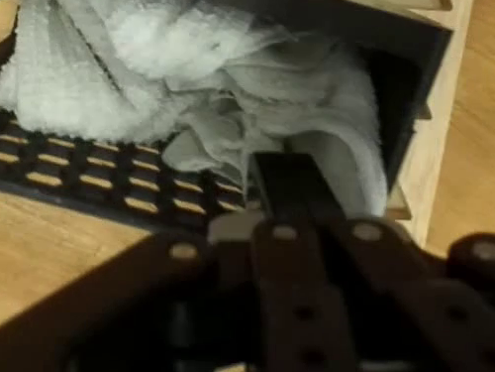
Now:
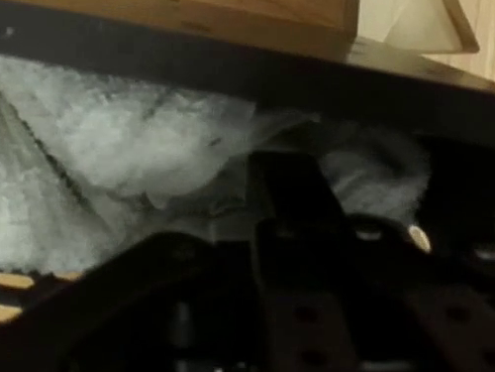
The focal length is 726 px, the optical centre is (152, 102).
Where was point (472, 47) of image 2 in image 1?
[447, 5]
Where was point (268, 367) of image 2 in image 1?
on the gripper
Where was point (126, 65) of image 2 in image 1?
out of view
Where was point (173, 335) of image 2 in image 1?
on the gripper
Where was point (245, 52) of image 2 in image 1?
out of view
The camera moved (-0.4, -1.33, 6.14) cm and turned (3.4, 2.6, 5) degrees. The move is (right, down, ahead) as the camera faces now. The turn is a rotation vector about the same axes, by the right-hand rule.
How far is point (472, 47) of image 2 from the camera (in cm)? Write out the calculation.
In image 1: (447, 5)
Lens distortion: small
Corrected for the turn = (447, 5) rotated by (-3.4, -2.6, -5) degrees = (400, 27)
Disparity in x = 400 - 472 = -72 px
Pixels from centre = 400 - 152 = 248 px
Depth = (focal length * move right - pixels from centre * move ahead) / disparity = (726 * (-0.4) - 248 * 6.14) / (-72) = (-290.4 - 1522.72) / (-72) = -1813.12 / (-72) = 25.2 cm
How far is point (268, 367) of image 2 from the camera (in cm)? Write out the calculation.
In image 1: it moves with the camera, so can't triangulate
Depth by eye ≈ 8.7 cm
